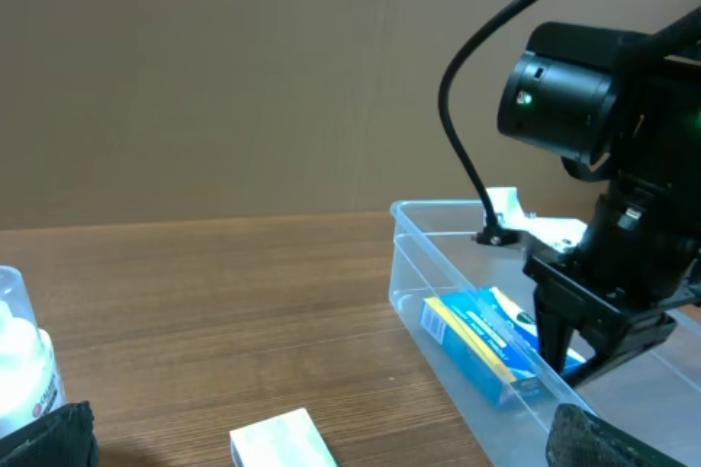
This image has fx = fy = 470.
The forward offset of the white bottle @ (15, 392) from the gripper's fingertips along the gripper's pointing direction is 3.5in.
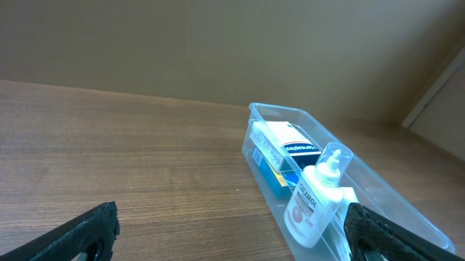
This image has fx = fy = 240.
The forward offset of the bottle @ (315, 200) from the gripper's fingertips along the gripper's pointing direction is 5.3in.
